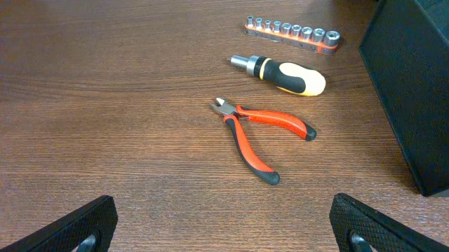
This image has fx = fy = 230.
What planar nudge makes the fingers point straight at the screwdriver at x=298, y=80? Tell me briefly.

Needs 7.4 centimetres to the right and 1.4 centimetres up to point at the screwdriver at x=298, y=80.

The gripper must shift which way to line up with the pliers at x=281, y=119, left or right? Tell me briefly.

right

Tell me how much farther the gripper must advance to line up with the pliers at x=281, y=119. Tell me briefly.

Around 13.2 centimetres forward.

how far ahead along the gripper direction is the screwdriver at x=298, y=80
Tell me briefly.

Around 15.4 centimetres forward.

